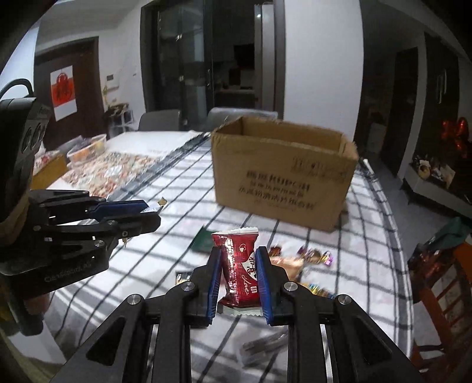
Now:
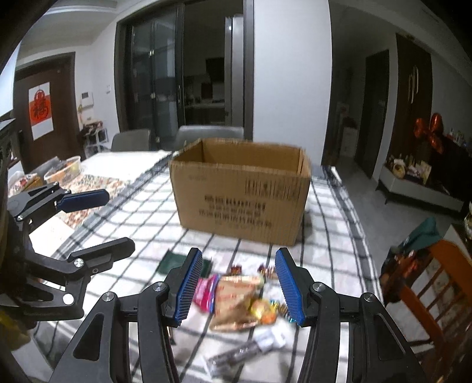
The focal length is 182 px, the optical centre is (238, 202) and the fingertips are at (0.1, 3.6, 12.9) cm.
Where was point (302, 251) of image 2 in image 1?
[340, 238]
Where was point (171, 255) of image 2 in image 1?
[205, 233]
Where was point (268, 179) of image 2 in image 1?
[317, 158]
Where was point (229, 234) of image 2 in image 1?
[267, 214]
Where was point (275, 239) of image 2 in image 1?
[315, 223]
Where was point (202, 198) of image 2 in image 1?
[245, 174]
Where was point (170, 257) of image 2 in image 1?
[204, 234]
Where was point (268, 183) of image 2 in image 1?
[316, 162]
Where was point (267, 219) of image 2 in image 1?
[310, 201]
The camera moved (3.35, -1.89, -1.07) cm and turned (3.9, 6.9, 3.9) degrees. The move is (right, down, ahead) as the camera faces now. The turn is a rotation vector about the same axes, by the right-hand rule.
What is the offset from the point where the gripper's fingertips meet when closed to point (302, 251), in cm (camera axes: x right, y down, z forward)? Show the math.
In image 1: (340, 238)
Lens distortion: too large to triangulate
Estimated depth: about 31.9 cm
Right of the camera: about 12.0 cm
Down from the camera: about 9.2 cm
From the fingertips = (right, down, depth) - fingertips = (12.0, 9.2, 31.9) - (0.1, 3.6, 12.9) = (11.9, 5.6, 19.0) cm
Would the fingertips close on that exact spot? no
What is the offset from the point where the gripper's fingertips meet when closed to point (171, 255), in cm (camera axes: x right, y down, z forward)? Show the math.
In image 1: (205, 233)
Lens distortion: too large to triangulate
Estimated depth: about 29.9 cm
Right of the camera: about -11.9 cm
Down from the camera: about 9.4 cm
From the fingertips = (right, down, depth) - fingertips = (-11.9, 9.4, 29.9) - (0.1, 3.6, 12.9) = (-12.0, 5.8, 17.0) cm
Would the fingertips close on that exact spot? no
